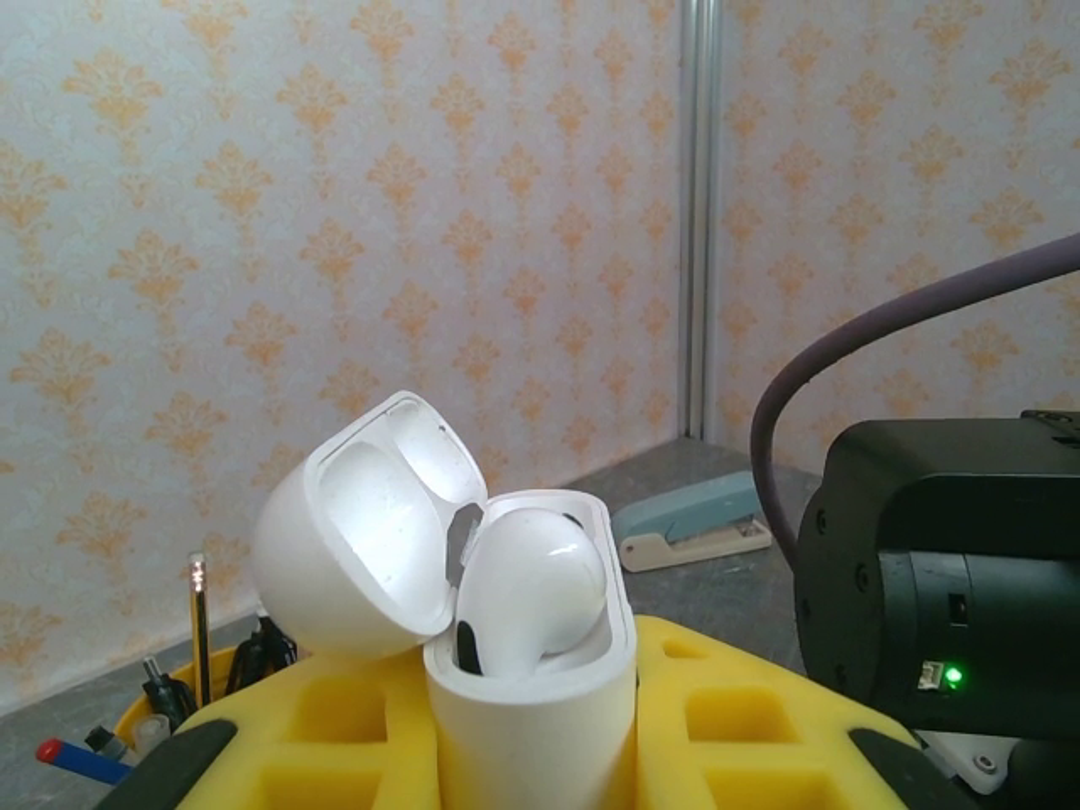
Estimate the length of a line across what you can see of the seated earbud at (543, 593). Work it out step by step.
Actual size: about 1.7 cm
Edge pixels: (459, 593), (604, 593)
Size in pixels = 604 - 459 = 145 px
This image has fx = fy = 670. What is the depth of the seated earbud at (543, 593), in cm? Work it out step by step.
Distance from the camera = focal length * actual size / size in pixels = 670 * 1.7 / 145 = 7.9 cm
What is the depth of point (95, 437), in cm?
49.1
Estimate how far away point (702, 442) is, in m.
0.872
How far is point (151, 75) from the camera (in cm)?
47.2
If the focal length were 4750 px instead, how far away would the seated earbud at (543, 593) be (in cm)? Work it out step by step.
Distance from the camera = focal length * actual size / size in pixels = 4750 * 1.7 / 145 = 55.7 cm
